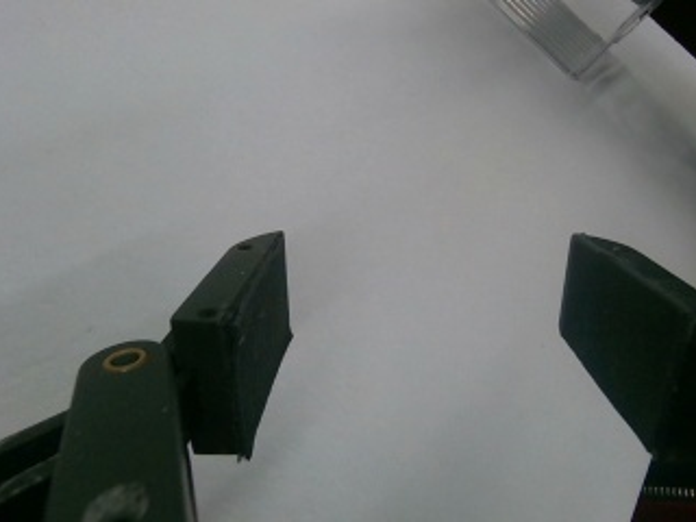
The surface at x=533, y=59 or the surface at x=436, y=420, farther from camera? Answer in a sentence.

The surface at x=533, y=59 lies farther out.

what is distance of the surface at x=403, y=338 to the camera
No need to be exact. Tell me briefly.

Roughly 186 millimeters from the viewpoint.

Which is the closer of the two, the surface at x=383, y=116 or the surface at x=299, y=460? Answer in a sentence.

Pretty sure it's the surface at x=299, y=460.

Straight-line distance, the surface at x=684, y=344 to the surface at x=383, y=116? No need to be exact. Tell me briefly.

Around 196 millimeters, point to point.

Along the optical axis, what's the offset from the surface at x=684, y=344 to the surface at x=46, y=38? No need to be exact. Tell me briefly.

120 millimeters behind.

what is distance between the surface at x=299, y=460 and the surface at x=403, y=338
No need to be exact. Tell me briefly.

Around 61 millimeters.

